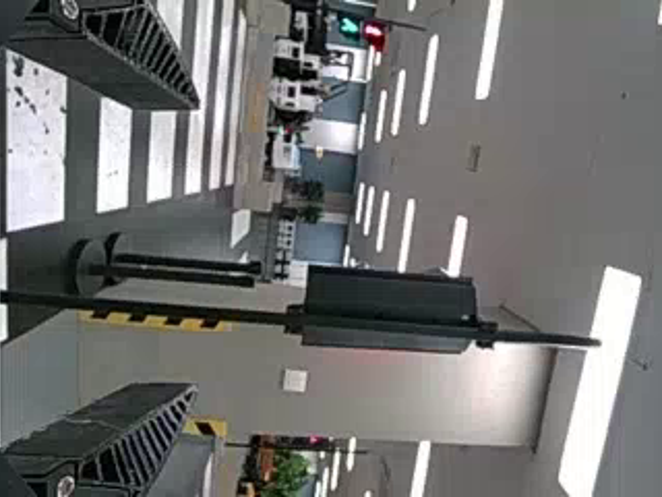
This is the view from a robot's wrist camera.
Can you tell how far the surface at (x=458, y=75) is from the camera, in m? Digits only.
4.82
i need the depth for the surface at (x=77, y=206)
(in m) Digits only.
2.23
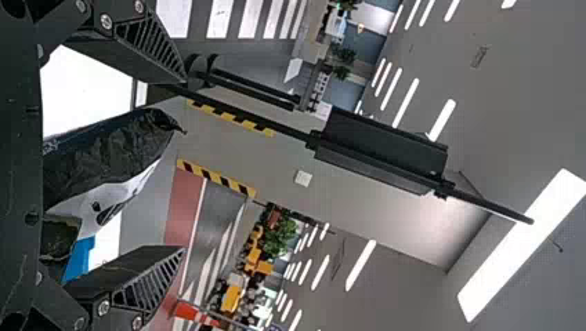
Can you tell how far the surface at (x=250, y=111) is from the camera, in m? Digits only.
2.54
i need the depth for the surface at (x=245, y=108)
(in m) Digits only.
2.54
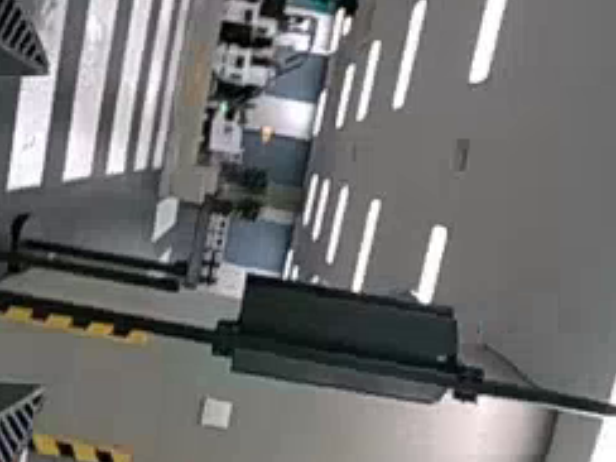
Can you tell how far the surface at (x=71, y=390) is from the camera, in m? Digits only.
2.32
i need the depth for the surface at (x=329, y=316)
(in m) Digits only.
1.72
